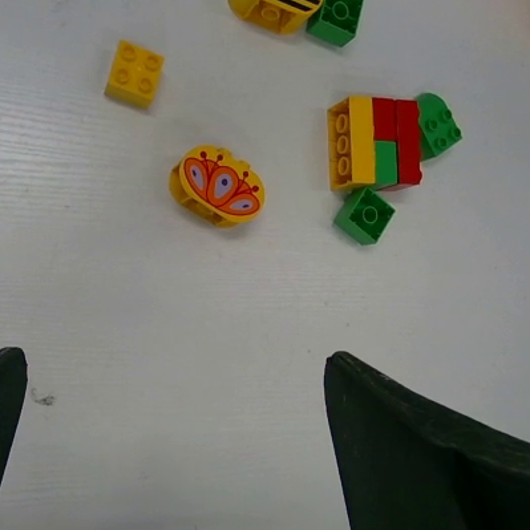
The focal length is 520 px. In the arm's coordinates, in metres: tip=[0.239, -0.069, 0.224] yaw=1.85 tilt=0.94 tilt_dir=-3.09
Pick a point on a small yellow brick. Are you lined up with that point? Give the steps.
Small yellow brick: pixel (134, 75)
Spot straight below the gripper: (88, 333)
Gap right in the picture ≈ 0.025 m
Gap up in the picture ≈ 0.170 m
Picture right, in the arm's axes = (cos(yaw), sin(yaw)) = (cos(1.85), sin(1.85)) = (-0.276, 0.961)
Picture up, in the arm's axes = (-sin(yaw), cos(yaw)) = (-0.961, -0.276)
Move = gap right · picture right + gap up · picture up = 0.025 · (-0.276, 0.961) + 0.170 · (-0.961, -0.276) = (-0.170, -0.023) m
Target = tip + move = (0.239, -0.069) + (-0.170, -0.023) = (0.069, -0.092) m
Distance to move = √((-0.170)² + (-0.023)²) = 0.172 m
Lined up (within 0.02 m)? 0.172 ≥ 0.02, so no
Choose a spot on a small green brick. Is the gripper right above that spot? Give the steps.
Small green brick: pixel (385, 148)
Spot straight below the gripper: (88, 333)
Gap right in the picture ≈ 0.209 m
Gap up in the picture ≈ 0.137 m
Picture right, in the arm's axes = (cos(yaw), sin(yaw)) = (cos(1.85), sin(1.85)) = (-0.276, 0.961)
Picture up, in the arm's axes = (-sin(yaw), cos(yaw)) = (-0.961, -0.276)
Move = gap right · picture right + gap up · picture up = 0.209 · (-0.276, 0.961) + 0.137 · (-0.961, -0.276) = (-0.189, 0.163) m
Target = tip + move = (0.239, -0.069) + (-0.189, 0.163) = (0.050, 0.094) m
Distance to move = √((-0.189)² + 0.163²) = 0.250 m
Lined up (within 0.02 m)? 0.250 ≥ 0.02, so no
